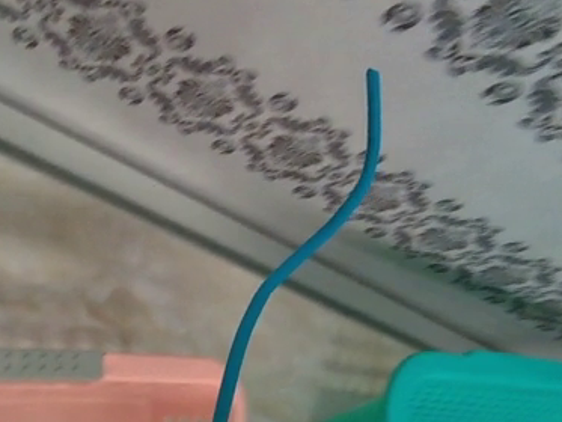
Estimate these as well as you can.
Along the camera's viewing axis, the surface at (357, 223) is thirty-nine centimetres out.
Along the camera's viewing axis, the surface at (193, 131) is thirty-three centimetres out.
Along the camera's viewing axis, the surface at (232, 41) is twenty-seven centimetres out.
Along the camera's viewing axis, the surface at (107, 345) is thirty-one centimetres out.
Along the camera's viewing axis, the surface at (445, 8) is twenty-three centimetres out.
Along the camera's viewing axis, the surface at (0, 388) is twenty-six centimetres out.
